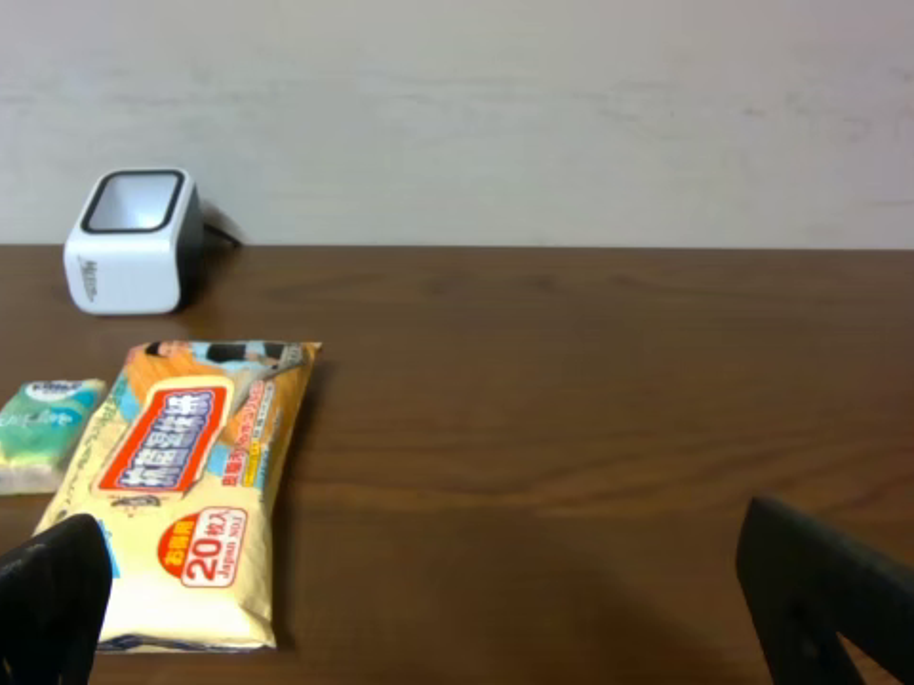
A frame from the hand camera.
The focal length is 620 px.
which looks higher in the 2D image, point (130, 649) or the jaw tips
The jaw tips are higher in the 2D image.

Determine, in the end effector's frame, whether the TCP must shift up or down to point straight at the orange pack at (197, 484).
To aim directly at the orange pack at (197, 484), the end effector must shift, in its own frame, down.

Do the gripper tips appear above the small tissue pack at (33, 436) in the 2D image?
No.

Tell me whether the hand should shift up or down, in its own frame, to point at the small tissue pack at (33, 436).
Go down.

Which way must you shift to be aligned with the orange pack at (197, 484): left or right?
Should be left.

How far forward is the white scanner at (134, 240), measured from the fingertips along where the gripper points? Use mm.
389 mm or so.

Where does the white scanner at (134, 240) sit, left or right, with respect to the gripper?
My answer: left.

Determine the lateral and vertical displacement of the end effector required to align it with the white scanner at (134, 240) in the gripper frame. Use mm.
It's 216 mm to the left and 56 mm down in the gripper's frame.

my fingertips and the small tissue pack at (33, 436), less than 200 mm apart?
No.

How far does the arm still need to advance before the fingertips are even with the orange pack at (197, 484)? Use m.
Estimated 0.156 m.

